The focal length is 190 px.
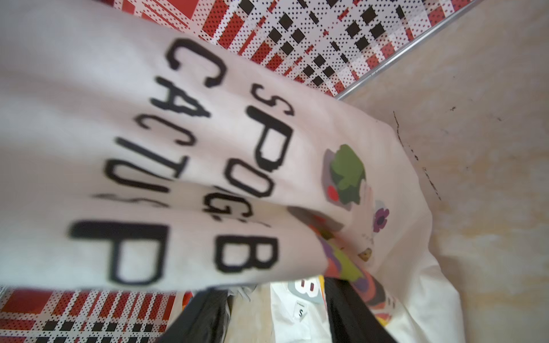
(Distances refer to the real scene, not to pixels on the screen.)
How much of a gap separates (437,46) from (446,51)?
0.02 metres

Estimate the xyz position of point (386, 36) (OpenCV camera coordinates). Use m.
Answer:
(0.210, -0.235, 0.367)

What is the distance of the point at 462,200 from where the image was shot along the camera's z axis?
194 mm

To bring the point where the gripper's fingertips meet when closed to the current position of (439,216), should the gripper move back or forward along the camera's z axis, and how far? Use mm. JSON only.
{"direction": "forward", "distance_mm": 109}

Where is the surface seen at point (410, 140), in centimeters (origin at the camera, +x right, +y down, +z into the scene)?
(18.1, -3.5, 26.1)

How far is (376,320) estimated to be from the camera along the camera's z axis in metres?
0.06

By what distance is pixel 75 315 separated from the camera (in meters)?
0.54

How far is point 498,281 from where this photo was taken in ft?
0.51

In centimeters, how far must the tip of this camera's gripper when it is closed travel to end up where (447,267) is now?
18.9

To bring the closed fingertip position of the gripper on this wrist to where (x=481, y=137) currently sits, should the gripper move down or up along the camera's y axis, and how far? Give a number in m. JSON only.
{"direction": "up", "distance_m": 0.080}

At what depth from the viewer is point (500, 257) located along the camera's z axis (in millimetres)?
161

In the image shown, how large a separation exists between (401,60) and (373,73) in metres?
0.05

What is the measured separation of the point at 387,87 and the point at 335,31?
144 millimetres

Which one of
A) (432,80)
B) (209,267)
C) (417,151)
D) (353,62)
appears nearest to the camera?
(209,267)

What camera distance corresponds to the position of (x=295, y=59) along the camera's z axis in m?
0.41

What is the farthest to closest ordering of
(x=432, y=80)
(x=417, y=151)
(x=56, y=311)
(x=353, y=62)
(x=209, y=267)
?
(x=56, y=311) → (x=353, y=62) → (x=432, y=80) → (x=417, y=151) → (x=209, y=267)

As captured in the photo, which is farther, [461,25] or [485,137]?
[461,25]

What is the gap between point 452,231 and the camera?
0.623 feet

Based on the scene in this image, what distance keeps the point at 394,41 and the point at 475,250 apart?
0.36 meters

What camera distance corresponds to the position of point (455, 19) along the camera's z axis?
0.948 feet

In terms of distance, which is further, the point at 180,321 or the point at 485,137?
the point at 485,137

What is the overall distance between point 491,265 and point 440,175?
9.0 cm

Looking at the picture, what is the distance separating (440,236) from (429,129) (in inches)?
5.04

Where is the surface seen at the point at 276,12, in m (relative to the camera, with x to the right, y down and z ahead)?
(-0.001, -0.263, 0.347)

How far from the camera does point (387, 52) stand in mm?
379

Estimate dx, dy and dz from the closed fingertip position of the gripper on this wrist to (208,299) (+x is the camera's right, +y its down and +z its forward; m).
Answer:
(-0.025, -0.004, -0.022)

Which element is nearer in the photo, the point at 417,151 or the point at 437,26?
the point at 417,151
